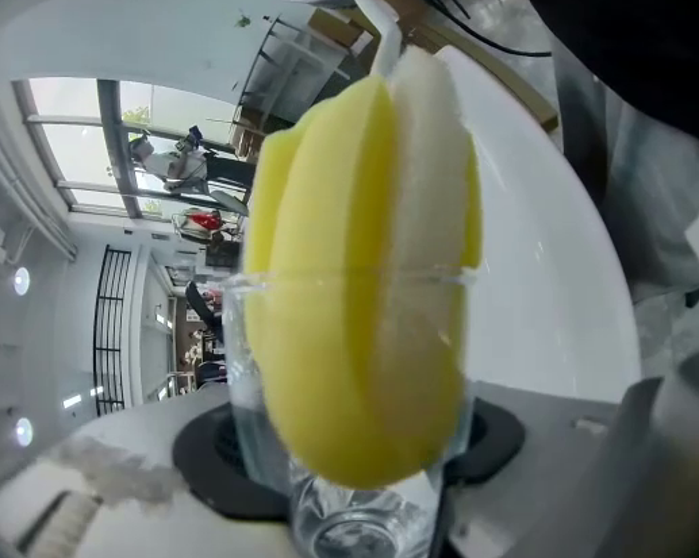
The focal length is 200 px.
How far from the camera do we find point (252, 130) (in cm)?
175.0

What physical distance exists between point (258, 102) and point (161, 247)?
15.484 feet

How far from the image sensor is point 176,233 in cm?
375.7

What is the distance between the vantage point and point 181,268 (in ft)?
15.647

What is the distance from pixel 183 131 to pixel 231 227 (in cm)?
216.3

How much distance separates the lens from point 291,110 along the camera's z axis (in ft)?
6.121

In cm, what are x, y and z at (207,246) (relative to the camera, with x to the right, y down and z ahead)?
(-347.5, -77.3, 435.6)

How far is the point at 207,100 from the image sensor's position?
1663mm

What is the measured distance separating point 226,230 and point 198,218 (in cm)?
64.1

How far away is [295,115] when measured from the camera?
1.940 m

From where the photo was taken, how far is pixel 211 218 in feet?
11.317

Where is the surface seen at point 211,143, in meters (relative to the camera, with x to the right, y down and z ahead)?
(-2.034, -1.980, 2.308)

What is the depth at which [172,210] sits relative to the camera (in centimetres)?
342.6

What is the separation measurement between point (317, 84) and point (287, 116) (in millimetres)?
509

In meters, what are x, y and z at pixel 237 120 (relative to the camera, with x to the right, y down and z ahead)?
(-1.209, -1.696, 1.678)

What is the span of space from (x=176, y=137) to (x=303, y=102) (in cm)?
195.8

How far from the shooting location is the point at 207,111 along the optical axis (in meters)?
1.812
